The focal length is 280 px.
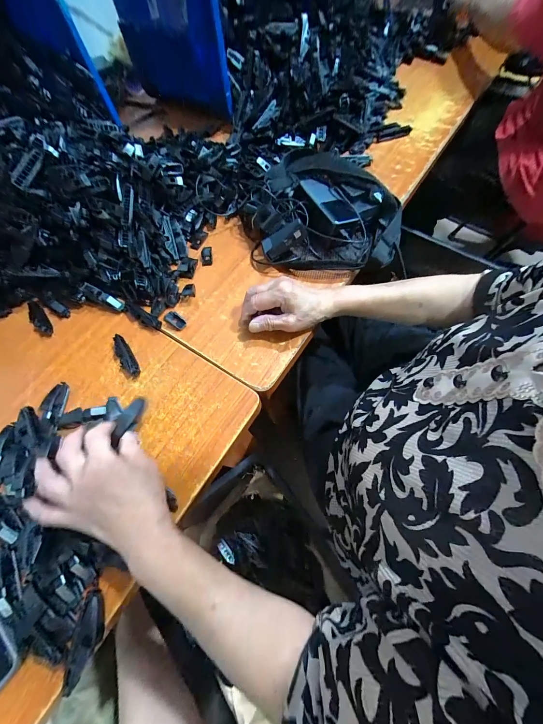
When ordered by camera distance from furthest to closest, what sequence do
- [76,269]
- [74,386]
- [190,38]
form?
[190,38] > [76,269] > [74,386]

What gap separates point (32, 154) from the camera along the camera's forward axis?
44.7 cm

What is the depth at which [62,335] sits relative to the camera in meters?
0.454

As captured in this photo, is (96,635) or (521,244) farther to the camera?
(521,244)

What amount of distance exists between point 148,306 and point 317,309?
0.919ft

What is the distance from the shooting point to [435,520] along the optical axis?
181 millimetres

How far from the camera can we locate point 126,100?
774 millimetres

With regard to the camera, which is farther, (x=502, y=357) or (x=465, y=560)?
(x=502, y=357)

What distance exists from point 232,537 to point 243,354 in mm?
553

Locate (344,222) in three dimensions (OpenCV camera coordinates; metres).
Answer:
(0.120, -0.230, 0.455)

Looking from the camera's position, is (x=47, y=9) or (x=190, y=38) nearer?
(x=47, y=9)

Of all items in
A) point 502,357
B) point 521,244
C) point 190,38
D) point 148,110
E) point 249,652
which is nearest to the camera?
point 502,357

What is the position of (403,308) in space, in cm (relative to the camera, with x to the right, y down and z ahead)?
(19.0, -7.7, 39.8)

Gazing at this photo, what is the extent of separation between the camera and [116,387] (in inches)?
16.00

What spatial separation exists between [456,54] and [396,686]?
4.603ft

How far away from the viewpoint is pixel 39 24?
0.462m

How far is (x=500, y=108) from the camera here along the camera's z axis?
31.20 inches

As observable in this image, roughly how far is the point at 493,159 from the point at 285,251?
88.8cm

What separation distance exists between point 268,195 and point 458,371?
388 mm

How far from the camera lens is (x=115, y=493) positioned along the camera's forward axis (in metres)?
0.271

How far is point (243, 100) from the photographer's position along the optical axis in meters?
0.629

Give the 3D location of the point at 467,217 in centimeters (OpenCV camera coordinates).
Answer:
(91.4, -67.5, 129.1)

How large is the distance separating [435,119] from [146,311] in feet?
2.773
